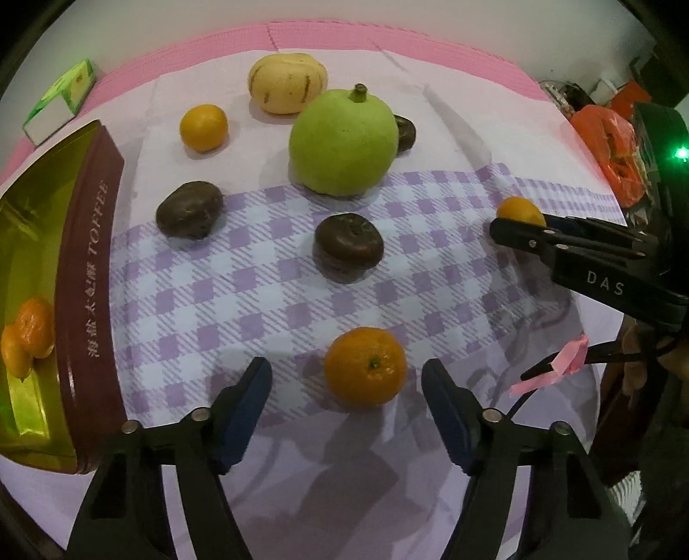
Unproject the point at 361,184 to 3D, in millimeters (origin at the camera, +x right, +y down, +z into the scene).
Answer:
(9, -60, 140)

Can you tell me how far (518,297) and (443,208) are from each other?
0.089m

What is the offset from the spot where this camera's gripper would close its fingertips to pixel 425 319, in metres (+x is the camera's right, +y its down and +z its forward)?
(0.047, -0.018, 0.020)

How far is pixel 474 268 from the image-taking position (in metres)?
0.169

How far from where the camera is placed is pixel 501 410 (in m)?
0.144

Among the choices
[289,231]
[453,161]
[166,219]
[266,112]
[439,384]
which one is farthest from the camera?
[453,161]

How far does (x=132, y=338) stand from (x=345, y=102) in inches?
6.89

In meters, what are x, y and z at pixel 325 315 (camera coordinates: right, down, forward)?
(-0.011, 0.012, 0.141)

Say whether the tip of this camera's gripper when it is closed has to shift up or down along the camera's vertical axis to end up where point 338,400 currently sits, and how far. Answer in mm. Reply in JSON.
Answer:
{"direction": "down", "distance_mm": 21}

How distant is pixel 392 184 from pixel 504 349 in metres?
0.140

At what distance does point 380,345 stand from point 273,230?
0.090 meters

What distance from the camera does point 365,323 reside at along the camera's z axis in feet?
0.470

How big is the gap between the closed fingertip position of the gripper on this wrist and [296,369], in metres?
0.025

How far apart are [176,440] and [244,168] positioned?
16.4 cm

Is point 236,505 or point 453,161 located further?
point 453,161

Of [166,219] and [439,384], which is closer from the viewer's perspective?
[439,384]

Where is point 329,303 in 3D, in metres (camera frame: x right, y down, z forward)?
(-0.009, 0.006, 0.143)

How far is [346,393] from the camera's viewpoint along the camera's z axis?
11.1 centimetres

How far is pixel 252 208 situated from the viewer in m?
0.150

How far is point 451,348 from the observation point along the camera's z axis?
0.149m

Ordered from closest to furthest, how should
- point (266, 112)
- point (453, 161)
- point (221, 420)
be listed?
point (221, 420)
point (266, 112)
point (453, 161)

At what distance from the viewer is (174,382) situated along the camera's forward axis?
0.115m

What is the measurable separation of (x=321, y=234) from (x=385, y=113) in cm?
7.5

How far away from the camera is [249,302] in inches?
5.30

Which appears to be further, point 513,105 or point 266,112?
point 513,105

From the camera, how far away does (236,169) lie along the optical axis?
15.7 centimetres

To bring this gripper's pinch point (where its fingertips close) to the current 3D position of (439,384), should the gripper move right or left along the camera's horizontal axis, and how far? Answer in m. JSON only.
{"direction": "right", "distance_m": 0.035}
